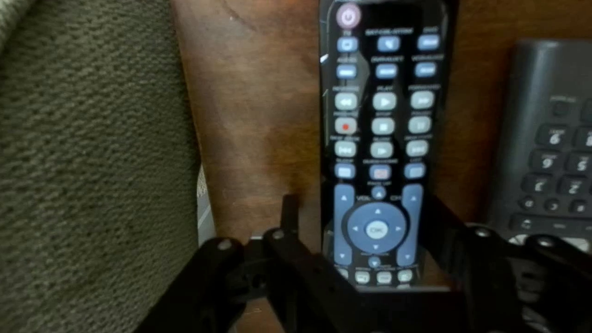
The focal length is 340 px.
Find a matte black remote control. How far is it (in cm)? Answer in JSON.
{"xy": [385, 37], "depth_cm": 11.8}
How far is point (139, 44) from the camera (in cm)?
13.9
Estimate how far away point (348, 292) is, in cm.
8.4
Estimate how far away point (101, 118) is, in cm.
11.9
